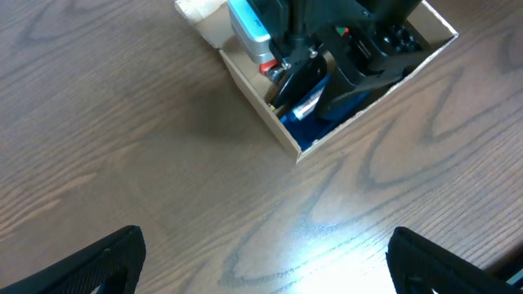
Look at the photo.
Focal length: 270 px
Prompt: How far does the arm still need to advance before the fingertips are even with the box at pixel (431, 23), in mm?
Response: Around 220mm.

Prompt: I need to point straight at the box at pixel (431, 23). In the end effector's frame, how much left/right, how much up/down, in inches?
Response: Right by 6.6in; up by 2.7in.

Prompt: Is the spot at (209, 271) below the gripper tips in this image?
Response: Yes.

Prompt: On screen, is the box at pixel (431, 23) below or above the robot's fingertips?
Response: Above.

